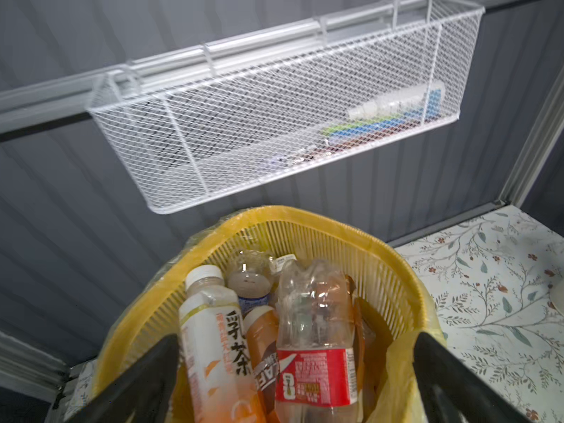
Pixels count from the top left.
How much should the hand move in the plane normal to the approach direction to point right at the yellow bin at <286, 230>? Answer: left: 0.008 m / down: 0.079 m
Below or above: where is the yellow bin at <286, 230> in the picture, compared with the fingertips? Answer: above
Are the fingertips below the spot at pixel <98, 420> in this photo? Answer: no
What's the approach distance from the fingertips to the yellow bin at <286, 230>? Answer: about 0.219 m
